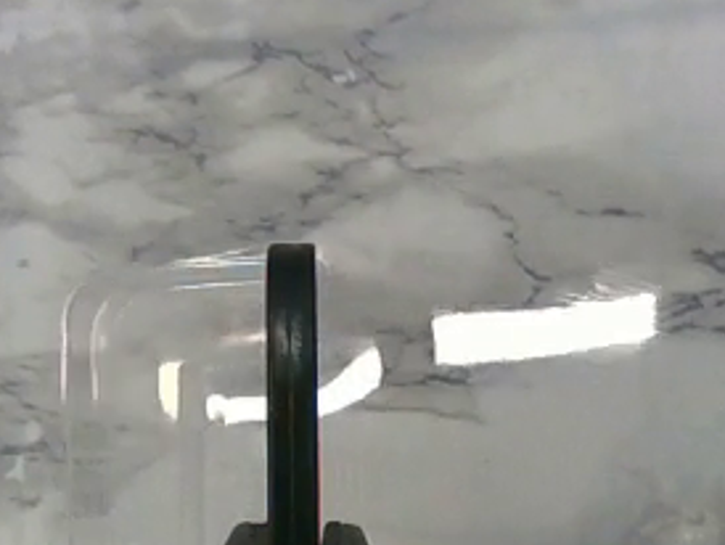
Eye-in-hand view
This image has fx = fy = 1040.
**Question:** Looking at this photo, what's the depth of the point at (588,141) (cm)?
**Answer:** Depth: 23.2 centimetres.

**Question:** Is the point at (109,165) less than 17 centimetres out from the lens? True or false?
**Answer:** false

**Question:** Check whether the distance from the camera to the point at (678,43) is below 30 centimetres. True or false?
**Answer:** true

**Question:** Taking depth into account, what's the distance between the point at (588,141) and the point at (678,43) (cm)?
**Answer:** Roughly 2.9 centimetres.

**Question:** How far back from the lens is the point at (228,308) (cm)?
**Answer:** Close to 23.7 centimetres.

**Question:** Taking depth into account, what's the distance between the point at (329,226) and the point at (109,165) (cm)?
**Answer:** They're about 5.6 centimetres apart.

